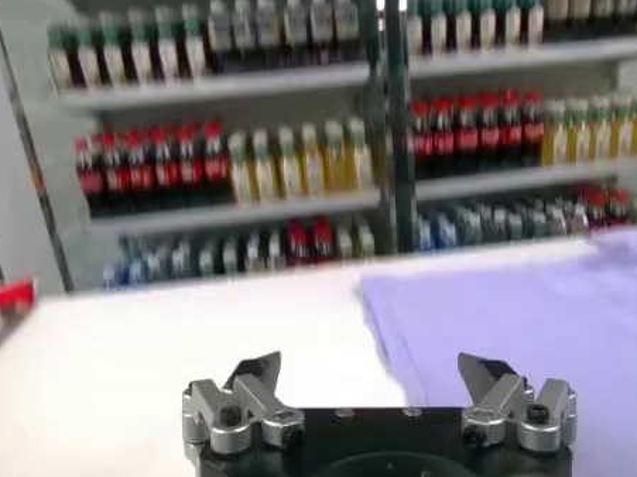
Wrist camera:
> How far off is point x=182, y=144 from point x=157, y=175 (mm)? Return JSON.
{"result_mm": 116}
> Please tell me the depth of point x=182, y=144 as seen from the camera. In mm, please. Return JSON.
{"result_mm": 1366}
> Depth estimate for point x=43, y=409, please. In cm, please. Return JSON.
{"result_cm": 38.6}
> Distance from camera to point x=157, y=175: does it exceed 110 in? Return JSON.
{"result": false}
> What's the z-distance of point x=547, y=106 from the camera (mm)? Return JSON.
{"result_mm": 1431}
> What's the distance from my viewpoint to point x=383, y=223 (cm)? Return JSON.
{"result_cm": 141.8}
